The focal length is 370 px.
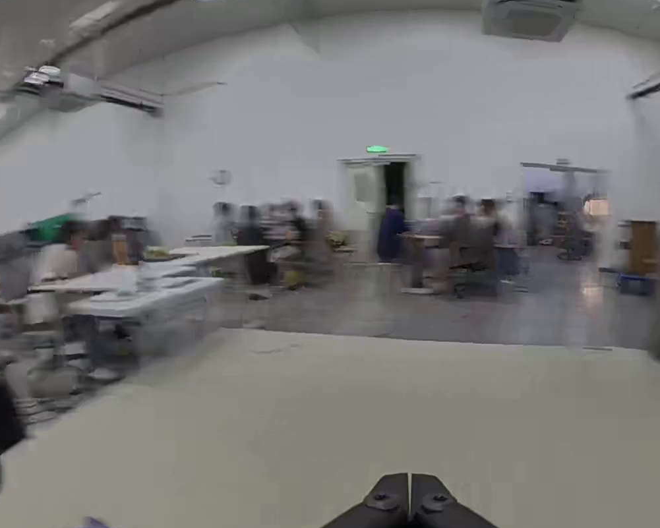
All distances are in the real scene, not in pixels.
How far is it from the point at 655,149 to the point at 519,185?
10.346ft

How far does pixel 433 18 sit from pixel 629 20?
3916 mm

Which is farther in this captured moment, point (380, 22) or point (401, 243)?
point (380, 22)

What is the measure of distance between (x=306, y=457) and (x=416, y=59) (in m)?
7.571

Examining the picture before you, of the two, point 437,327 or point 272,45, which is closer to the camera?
point 437,327

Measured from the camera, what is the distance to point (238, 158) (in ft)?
26.237

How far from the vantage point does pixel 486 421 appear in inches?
32.62

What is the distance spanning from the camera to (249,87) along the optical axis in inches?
302.97

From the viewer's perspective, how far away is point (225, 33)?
753.9 centimetres

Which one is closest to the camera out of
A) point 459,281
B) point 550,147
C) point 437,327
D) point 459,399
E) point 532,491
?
point 532,491

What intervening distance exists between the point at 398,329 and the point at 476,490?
9.165ft

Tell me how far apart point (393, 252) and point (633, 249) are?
3.623m

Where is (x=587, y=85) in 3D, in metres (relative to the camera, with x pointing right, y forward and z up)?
(4.789, 5.703, 3.767)

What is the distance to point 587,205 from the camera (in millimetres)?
6114

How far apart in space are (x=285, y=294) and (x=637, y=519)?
186.17 inches

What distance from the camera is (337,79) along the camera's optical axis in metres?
7.134

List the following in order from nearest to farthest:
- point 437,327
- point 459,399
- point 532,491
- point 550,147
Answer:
1. point 532,491
2. point 459,399
3. point 437,327
4. point 550,147

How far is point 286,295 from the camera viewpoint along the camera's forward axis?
4.887m

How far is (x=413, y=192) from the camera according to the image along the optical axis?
7.059 metres

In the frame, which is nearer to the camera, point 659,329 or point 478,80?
point 659,329

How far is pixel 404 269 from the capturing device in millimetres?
4647

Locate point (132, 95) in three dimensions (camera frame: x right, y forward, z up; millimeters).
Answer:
(-4887, 7892, 4089)

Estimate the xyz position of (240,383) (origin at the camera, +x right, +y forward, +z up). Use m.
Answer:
(-0.301, 1.173, -0.378)
